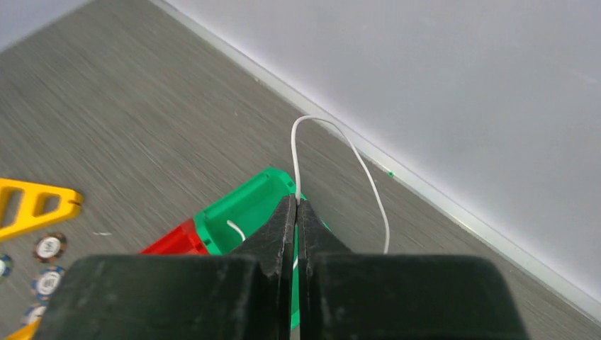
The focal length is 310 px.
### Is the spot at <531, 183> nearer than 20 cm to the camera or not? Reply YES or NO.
NO

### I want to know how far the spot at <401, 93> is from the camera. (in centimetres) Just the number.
37.5

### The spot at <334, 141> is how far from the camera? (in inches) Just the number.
18.9

